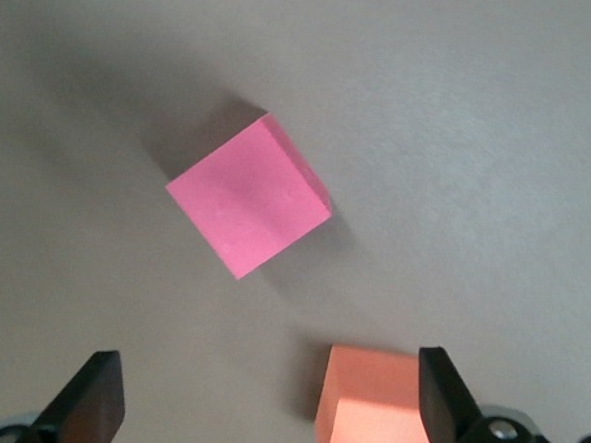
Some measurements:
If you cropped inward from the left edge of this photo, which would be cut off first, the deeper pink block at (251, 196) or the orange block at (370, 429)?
The deeper pink block.
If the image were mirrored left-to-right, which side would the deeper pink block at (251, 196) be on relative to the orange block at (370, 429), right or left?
Right.
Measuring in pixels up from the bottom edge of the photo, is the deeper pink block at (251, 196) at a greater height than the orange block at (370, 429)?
Yes.
